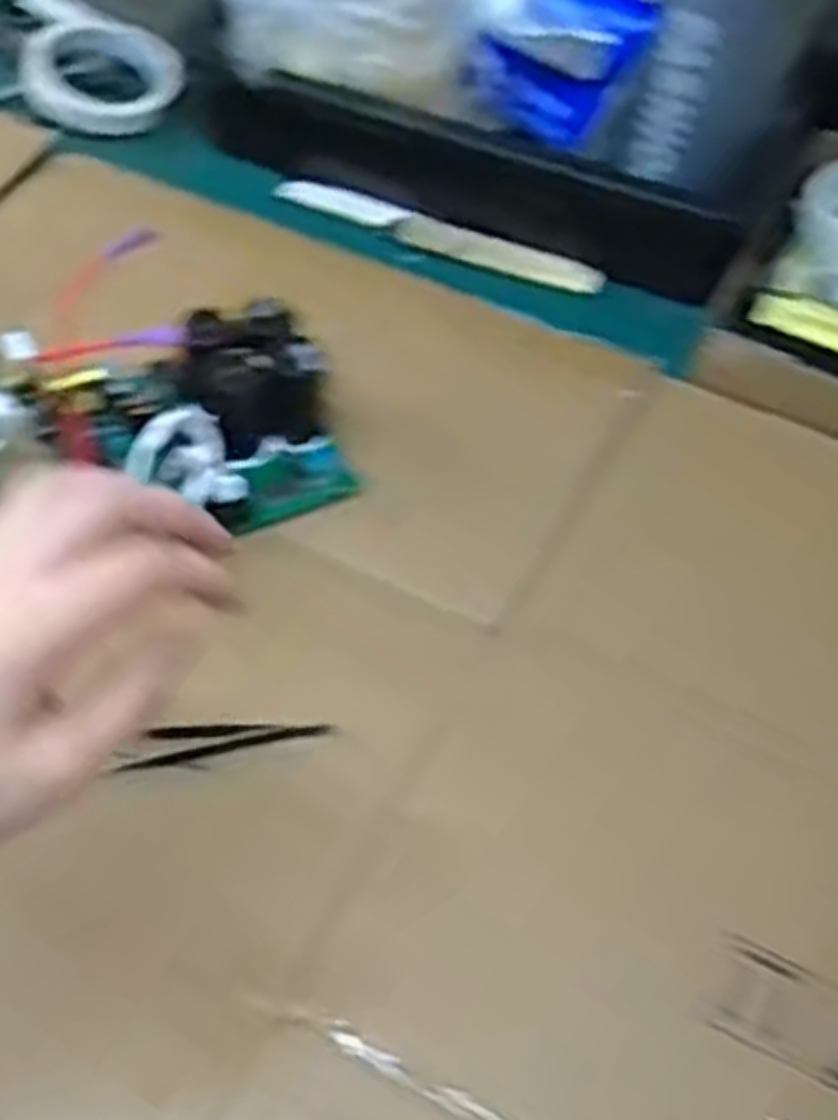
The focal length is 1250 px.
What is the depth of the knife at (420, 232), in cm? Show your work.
Opposite edges: (275, 185), (602, 288)
Actual size parallel to the image plane ≈ 20.8 cm
Apparent size = √((602 − 275)² + (288 − 185)²) = 343 px
Distance = focal length × actual size ÷ apparent size = 1250 × 20.8 ÷ 343 = 75.8 cm
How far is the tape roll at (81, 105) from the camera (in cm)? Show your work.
Opposite edges: (17, 78), (186, 78)
Actual size parallel to the image plane ≈ 11.3 cm
Apparent size = 186 − 17 = 169 px
Distance = focal length × actual size ÷ apparent size = 1250 × 11.3 ÷ 169 = 83.6 cm
